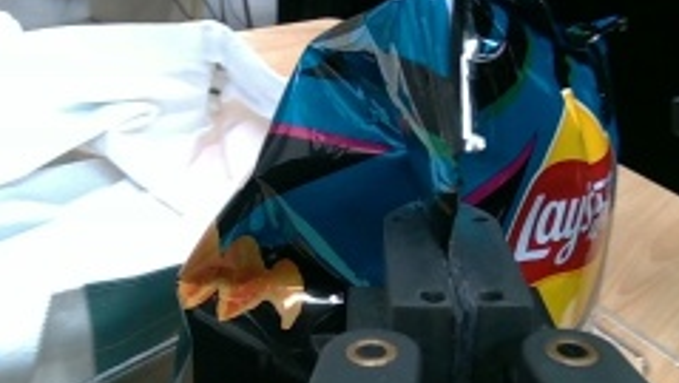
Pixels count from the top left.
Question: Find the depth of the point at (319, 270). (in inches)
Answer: 5 inches

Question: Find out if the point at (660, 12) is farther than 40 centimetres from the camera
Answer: Yes

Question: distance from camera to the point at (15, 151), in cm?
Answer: 36 centimetres

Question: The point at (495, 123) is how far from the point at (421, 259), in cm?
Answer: 4 centimetres

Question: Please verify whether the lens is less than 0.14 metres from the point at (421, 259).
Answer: Yes

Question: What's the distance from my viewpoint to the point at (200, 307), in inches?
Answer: 5 inches

